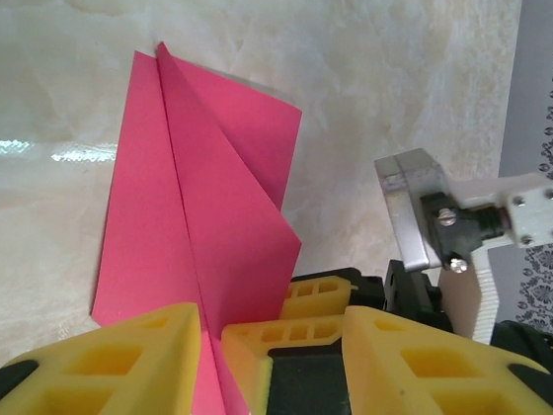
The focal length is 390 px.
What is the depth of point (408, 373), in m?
0.061
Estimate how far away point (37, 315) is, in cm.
13.3
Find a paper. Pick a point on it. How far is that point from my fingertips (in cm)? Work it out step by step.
Where the fingertips would meet: at (272, 323), depth ≈ 9.4 cm
Paper: at (197, 232), depth ≈ 17.2 cm
Forward = object depth − fingertip depth = 17.2 − 9.4 = 7.8 cm
Right of the fingertips ≈ -3.2 cm
Down from the fingertips ≈ -1.2 cm
Straight-line distance = √(forward² + right² + down²) = √(7.8² + (-3.2)² + (-1.2)²) = 8.5 cm
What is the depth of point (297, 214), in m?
0.232
